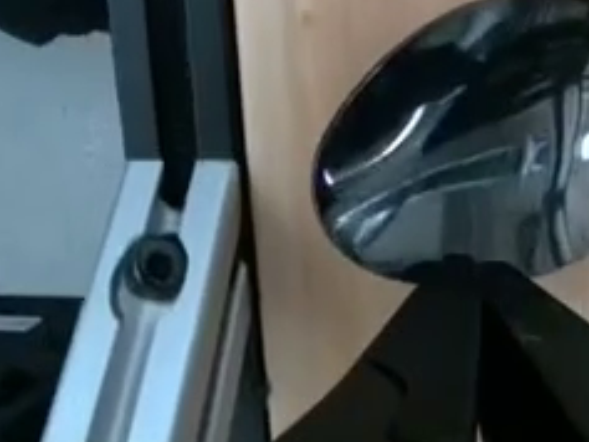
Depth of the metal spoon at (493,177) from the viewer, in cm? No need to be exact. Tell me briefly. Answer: Estimated at 12 cm.
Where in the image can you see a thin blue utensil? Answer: I can't spot any thin blue utensil.
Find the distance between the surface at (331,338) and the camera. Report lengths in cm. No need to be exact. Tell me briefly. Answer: Roughly 14 cm.
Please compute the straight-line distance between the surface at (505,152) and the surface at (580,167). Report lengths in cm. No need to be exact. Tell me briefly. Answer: approx 1 cm
